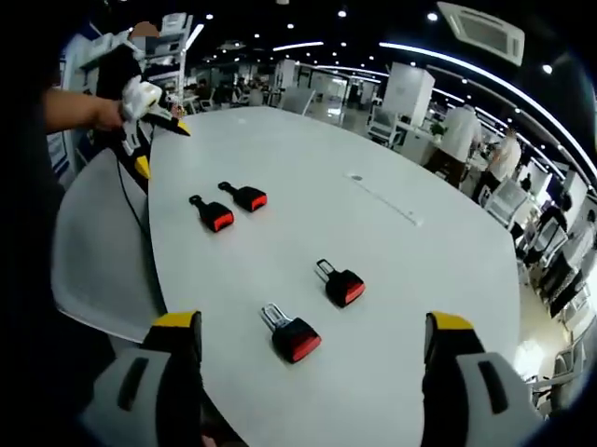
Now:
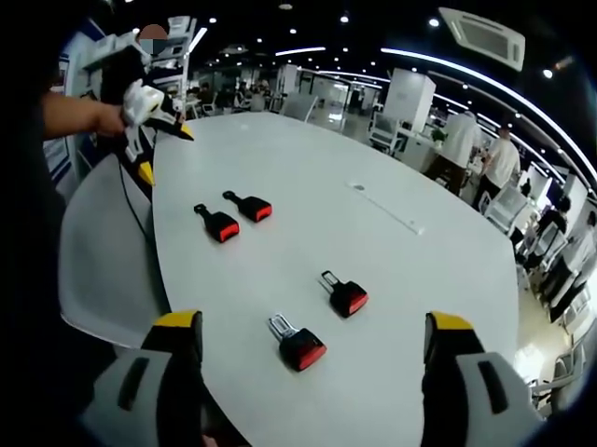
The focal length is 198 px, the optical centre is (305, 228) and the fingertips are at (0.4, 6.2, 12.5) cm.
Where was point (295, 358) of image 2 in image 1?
[289, 349]
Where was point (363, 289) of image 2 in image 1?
[359, 278]
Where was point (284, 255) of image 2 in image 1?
[279, 244]
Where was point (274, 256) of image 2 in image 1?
[269, 245]
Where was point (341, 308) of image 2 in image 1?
[337, 298]
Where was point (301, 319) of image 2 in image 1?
[295, 309]
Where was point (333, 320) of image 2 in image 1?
[329, 310]
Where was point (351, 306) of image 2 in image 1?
[347, 296]
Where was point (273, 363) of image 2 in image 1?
[267, 355]
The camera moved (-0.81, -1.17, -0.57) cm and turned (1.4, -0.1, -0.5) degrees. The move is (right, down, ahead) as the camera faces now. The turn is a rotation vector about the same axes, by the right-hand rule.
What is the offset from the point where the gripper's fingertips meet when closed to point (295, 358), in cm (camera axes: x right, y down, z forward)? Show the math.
In image 1: (289, 349)
Lens distortion: too large to triangulate
Depth by eye ~ 20.1 cm
Right of the camera ~ -1.2 cm
Down from the camera ~ 15.7 cm
Offset = (right, down, depth) - fingertips = (-1.2, 15.7, 20.1) - (0.4, 6.2, 12.5) = (-1.6, 9.5, 7.6) cm
Is that point where the fingertips would close? no
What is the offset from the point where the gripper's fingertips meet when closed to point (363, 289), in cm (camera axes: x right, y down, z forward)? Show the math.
In image 1: (359, 278)
Lens distortion: small
Corrected for the turn = (359, 278) rotated by (-1.4, 0.1, 0.5) degrees = (359, 284)
Disparity in y = 284 - 289 = -5 px, too small to triangulate
Depth by eye ~ 29.8 cm
Right of the camera ~ 9.3 cm
Down from the camera ~ 9.8 cm
Offset = (right, down, depth) - fingertips = (9.3, 9.8, 29.8) - (0.4, 6.2, 12.5) = (8.9, 3.6, 17.3) cm
Is that point where the fingertips would close? no
